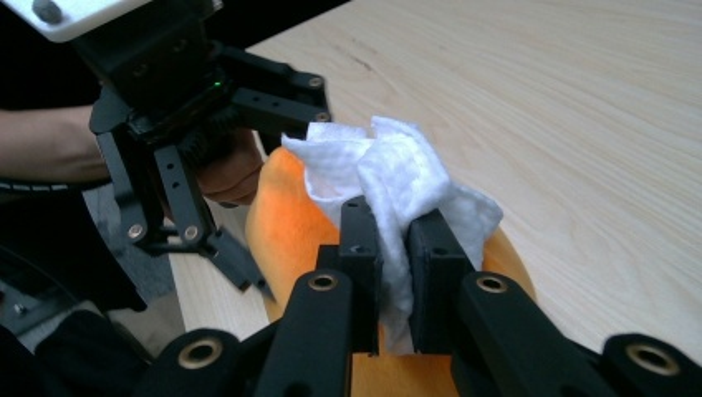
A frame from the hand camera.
### Are the camera and the spot at (154,328) separated by more than 500 millimetres? True or false?
false

### Give a pixel on an orange toy, and its distance along the optical axis in millimeters.
(285,219), 117 millimetres

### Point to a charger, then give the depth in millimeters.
This photo doesn't show any charger.

### What's the distance to the crumpled white wipe at (398,187) from the camera position?
95 millimetres

### Does the spot at (153,328) or the spot at (265,43) sit farther from the camera?
the spot at (265,43)

